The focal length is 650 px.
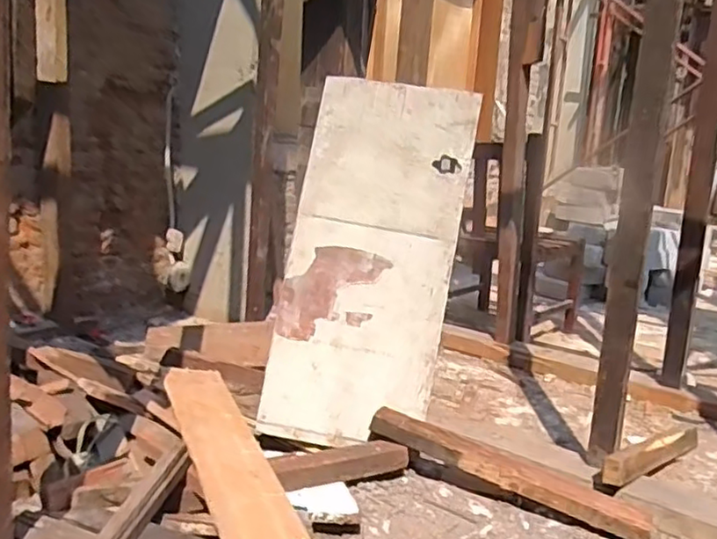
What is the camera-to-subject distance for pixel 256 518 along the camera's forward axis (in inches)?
45.09

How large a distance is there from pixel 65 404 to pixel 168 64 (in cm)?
146.6

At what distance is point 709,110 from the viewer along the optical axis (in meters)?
1.894

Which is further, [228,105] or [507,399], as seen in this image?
[228,105]

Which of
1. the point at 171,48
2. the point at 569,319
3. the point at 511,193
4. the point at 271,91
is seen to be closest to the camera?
the point at 271,91

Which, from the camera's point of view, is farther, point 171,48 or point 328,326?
point 171,48

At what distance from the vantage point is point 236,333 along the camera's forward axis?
2126 millimetres

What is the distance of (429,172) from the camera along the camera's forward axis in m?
1.606

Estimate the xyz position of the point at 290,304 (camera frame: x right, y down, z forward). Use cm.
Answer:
(-16.6, 8.6, 158.4)

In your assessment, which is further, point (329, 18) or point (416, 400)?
point (329, 18)

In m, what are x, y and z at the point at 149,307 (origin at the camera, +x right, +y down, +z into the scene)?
(-0.898, 0.162, 2.806)

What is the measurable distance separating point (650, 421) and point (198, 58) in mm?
2032

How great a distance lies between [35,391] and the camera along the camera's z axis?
159.5cm

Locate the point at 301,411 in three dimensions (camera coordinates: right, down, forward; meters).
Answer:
(-0.138, 0.348, 1.586)

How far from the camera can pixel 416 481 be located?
60.49 inches

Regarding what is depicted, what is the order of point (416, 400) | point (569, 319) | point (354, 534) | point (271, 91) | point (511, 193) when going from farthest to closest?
point (569, 319) → point (511, 193) → point (271, 91) → point (416, 400) → point (354, 534)

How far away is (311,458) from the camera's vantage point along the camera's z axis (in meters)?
1.503

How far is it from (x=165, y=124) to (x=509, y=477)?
1946 mm

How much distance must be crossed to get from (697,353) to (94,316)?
7.783 feet

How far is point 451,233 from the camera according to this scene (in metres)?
1.596

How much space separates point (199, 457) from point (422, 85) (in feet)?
3.328

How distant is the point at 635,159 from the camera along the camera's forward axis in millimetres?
1366

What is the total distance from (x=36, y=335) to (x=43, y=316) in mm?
69
